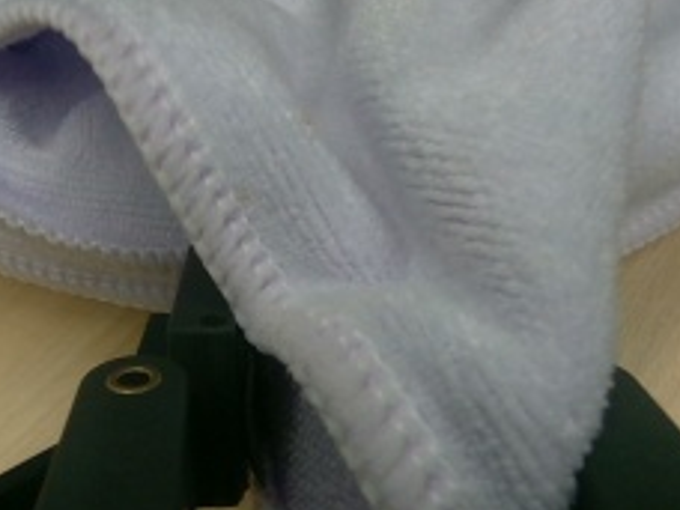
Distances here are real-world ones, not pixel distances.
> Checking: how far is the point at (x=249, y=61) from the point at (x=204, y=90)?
Going straight from the point at (x=249, y=61) to the point at (x=204, y=90) covers 0.9 cm.
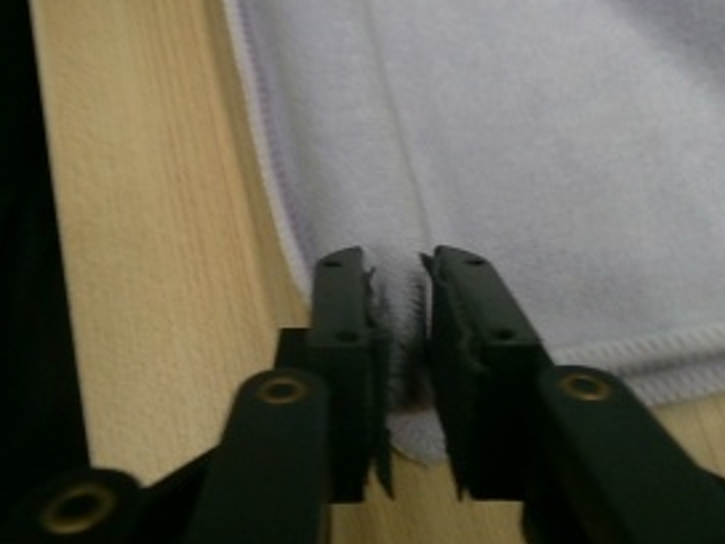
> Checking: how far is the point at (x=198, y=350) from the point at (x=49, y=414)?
Going straight from the point at (x=198, y=350) to the point at (x=49, y=414) covers 12.7 cm.
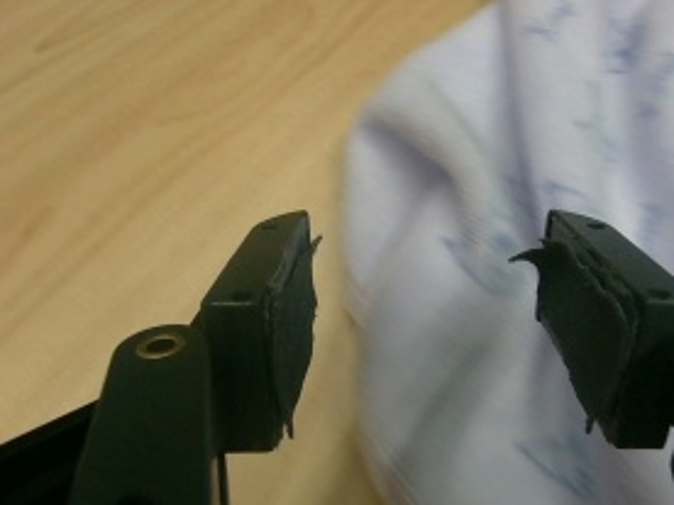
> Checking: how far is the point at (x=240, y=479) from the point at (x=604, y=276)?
Going straight from the point at (x=240, y=479) to the point at (x=604, y=276) covers 10.2 cm.
